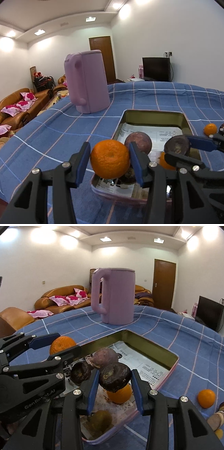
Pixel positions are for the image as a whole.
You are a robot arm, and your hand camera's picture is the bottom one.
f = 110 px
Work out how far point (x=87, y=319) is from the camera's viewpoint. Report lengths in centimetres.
Approximately 43 cm
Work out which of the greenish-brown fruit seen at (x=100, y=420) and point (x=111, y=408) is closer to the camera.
The greenish-brown fruit seen at (x=100, y=420)
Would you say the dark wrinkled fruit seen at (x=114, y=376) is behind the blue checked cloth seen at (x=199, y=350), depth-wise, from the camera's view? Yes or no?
No
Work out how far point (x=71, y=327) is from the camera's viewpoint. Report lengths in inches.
Approximately 14 in
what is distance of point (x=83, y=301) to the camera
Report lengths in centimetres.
Approximately 263 cm
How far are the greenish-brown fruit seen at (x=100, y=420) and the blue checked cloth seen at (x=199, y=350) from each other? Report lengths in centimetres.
Approximately 33 cm
